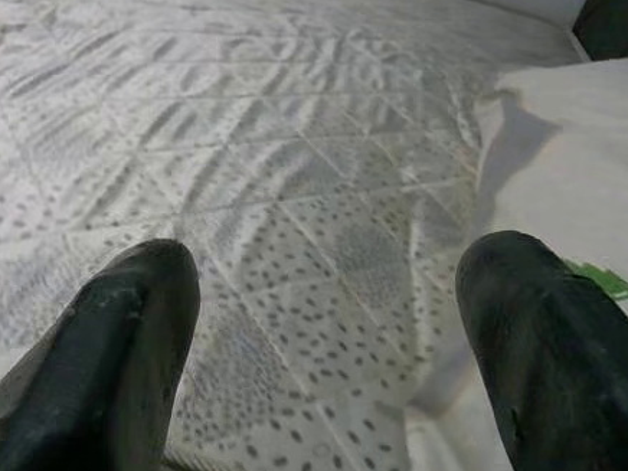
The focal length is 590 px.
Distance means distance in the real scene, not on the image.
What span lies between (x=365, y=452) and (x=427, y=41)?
0.859 meters

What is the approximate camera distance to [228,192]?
0.543 m

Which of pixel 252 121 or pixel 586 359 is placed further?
pixel 252 121

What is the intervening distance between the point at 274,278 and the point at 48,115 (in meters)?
0.289

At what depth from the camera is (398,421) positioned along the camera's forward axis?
0.399 m

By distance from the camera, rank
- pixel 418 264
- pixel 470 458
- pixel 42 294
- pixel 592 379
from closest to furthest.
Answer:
pixel 592 379, pixel 470 458, pixel 42 294, pixel 418 264

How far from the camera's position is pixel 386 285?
1.671ft

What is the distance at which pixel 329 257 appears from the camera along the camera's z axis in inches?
20.17

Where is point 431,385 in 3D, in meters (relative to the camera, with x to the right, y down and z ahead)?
(0.074, 0.095, 0.376)

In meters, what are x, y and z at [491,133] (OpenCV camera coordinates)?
(0.198, -0.114, 0.663)

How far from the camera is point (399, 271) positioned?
530mm

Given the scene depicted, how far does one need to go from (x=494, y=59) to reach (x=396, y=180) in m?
0.551

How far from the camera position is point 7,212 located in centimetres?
44.6

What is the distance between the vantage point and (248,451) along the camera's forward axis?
0.347m

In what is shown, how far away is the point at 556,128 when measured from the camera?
1.791 feet

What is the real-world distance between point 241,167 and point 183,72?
0.204 m

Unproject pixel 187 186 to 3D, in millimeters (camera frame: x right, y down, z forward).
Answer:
(-115, -44, 532)

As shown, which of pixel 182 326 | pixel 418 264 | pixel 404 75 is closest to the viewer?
pixel 182 326

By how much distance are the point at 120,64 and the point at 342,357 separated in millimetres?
464

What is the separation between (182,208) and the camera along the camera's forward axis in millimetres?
506

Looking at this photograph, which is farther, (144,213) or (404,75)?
(404,75)

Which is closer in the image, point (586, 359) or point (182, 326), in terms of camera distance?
point (586, 359)

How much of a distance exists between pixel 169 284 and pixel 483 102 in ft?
2.361
